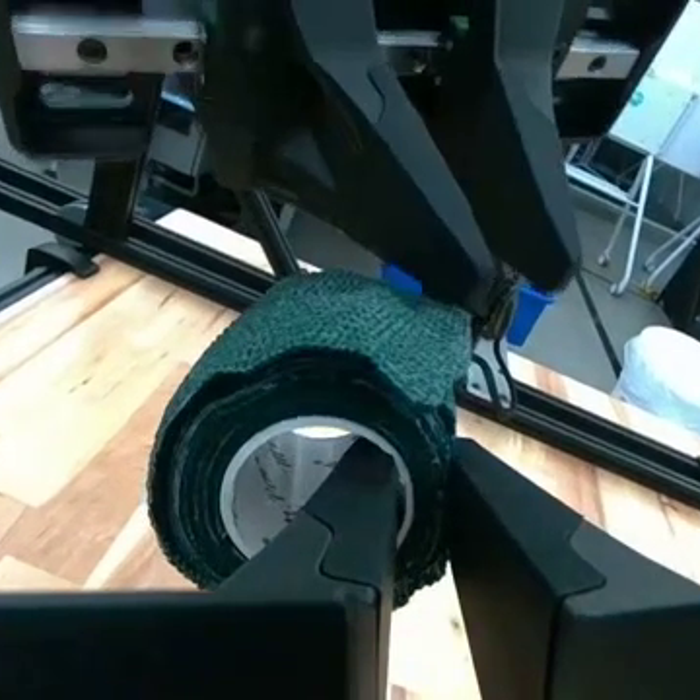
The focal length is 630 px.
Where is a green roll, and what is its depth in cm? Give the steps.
Location: (335, 362)
Opposite edges: (163, 416), (449, 450)
Size in pixels = √((449 − 163)² + (450 − 416)²) = 288 px
Physical size ≈ 4.7 cm
Distance = focal length × physical size ÷ size in pixels = 630 × 4.7 ÷ 288 = 10.3 cm
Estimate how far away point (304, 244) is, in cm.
274.2
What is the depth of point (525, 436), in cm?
64.2
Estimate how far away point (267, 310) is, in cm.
11.2
